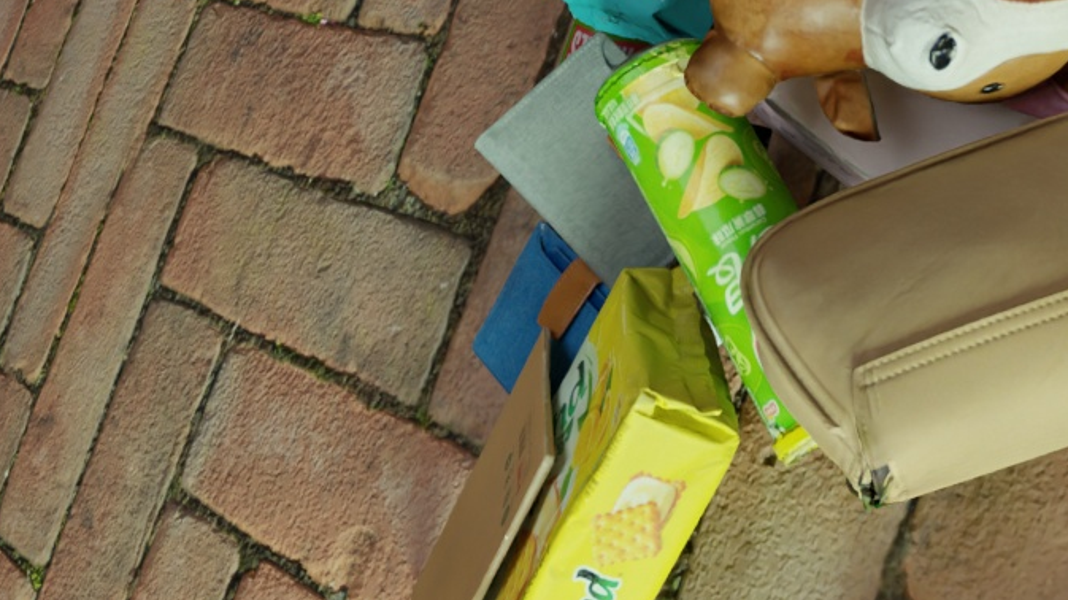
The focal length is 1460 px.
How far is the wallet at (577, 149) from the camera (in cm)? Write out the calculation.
Edge pixels: (523, 96), (672, 262)
Actual size across the view: about 12.8 cm
Apparent size = sqrt((672 - 523)^2 + (262 - 96)^2) = 223 px
Depth = focal length * actual size / apparent size = 1460 * 12.8 / 223 = 83.8 cm
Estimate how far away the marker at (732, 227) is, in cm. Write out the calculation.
Edge pixels: (725, 123), (751, 355)
Actual size across the view: about 13.2 cm
Apparent size = sqrt((751 - 725)^2 + (355 - 123)^2) = 233 px
Depth = focal length * actual size / apparent size = 1460 * 13.2 / 233 = 82.7 cm
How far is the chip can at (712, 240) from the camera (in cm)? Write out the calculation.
Edge pixels: (615, 68), (814, 448)
Actual size across the view: about 21.9 cm
Apparent size = sqrt((814 - 615)^2 + (448 - 68)^2) = 429 px
Depth = focal length * actual size / apparent size = 1460 * 21.9 / 429 = 74.5 cm
